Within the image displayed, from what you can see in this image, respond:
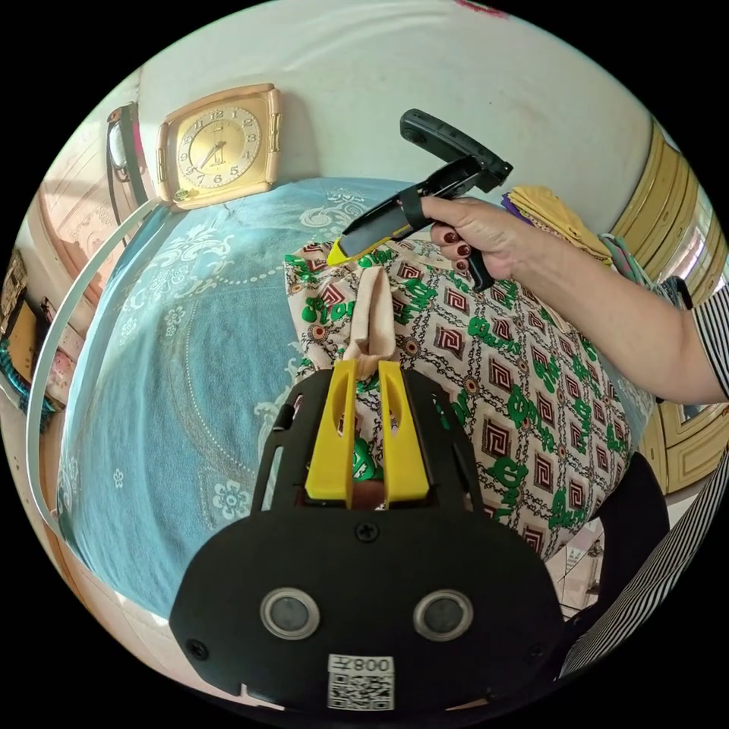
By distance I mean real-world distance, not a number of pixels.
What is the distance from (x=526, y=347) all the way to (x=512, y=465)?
199mm

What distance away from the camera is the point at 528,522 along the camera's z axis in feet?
0.559

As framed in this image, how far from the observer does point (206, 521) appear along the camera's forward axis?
14.3 centimetres

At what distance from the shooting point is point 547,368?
28.1cm

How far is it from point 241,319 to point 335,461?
0.872 ft

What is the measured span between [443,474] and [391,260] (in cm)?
35.4

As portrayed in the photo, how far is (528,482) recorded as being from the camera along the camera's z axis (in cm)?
19.5

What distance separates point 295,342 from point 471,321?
0.256 m

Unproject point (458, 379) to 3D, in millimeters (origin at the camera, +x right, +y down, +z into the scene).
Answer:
(115, 11, 251)

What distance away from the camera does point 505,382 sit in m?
0.257

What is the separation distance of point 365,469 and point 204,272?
16.11 inches

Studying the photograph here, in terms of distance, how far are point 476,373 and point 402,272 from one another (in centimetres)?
19.9

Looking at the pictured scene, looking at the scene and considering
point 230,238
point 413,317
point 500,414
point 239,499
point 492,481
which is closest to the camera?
point 239,499

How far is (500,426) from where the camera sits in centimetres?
22.6

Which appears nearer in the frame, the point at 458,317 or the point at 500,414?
the point at 500,414

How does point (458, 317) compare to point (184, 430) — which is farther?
point (458, 317)

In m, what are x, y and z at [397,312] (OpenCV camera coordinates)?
(0.043, -0.080, 0.286)

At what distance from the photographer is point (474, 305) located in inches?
12.49

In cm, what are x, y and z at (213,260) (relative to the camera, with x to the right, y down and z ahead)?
(-28.9, -20.8, 31.1)

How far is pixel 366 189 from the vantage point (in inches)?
19.52

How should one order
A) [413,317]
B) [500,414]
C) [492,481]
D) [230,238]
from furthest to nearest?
[230,238]
[413,317]
[500,414]
[492,481]

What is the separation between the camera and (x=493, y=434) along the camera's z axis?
0.220m
